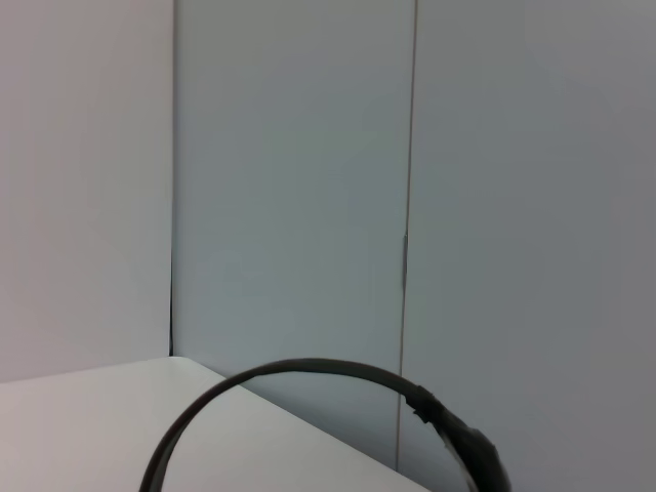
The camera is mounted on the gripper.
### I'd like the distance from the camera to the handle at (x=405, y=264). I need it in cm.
54.0 cm

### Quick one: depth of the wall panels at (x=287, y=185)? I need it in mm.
650 mm

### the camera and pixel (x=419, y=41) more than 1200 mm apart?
no

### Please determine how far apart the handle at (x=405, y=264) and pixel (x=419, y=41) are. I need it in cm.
18.6 cm

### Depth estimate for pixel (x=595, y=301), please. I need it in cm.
41.0 cm

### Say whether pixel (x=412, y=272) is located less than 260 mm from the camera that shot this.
no

